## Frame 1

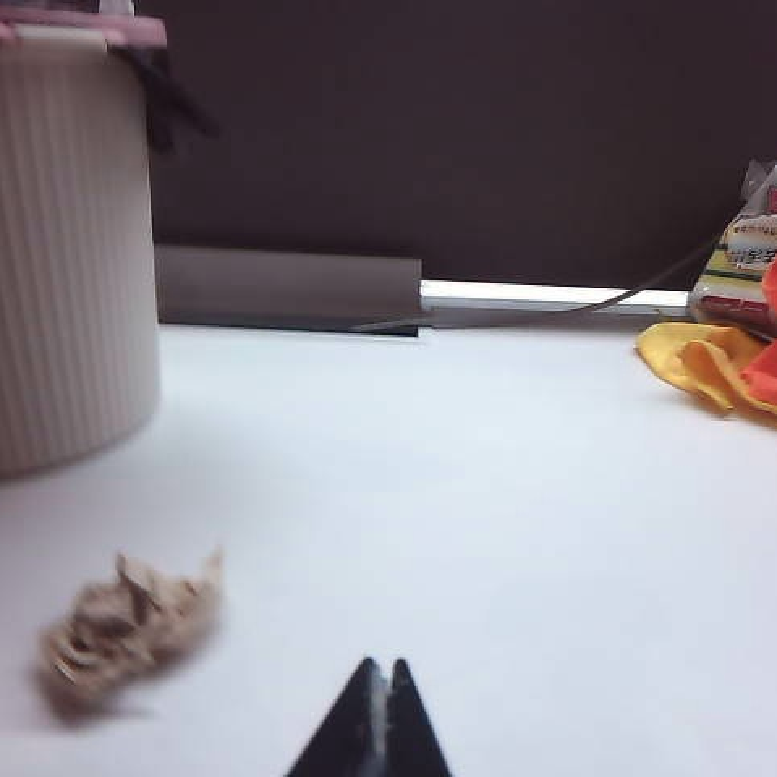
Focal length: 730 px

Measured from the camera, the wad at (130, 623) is 32 cm away.
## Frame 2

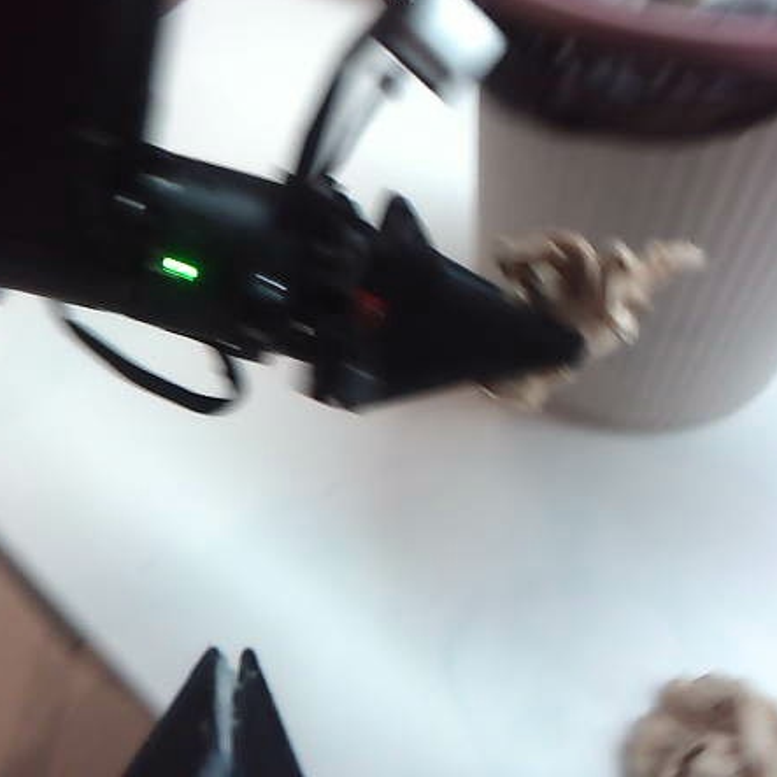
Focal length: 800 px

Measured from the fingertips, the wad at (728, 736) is 34 cm away.
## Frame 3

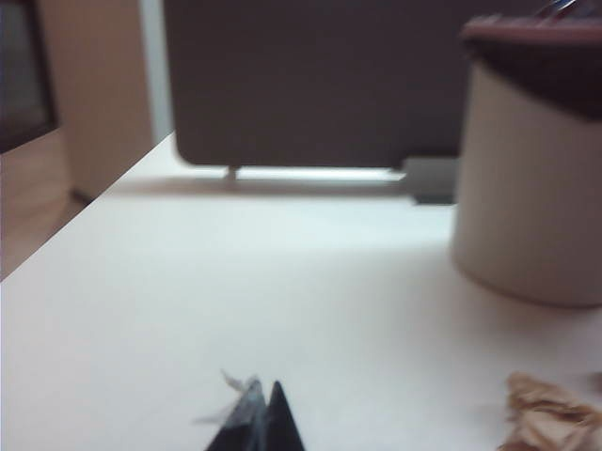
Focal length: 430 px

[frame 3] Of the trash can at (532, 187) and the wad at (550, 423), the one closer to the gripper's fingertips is the wad.
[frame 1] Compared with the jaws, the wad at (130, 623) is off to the left.
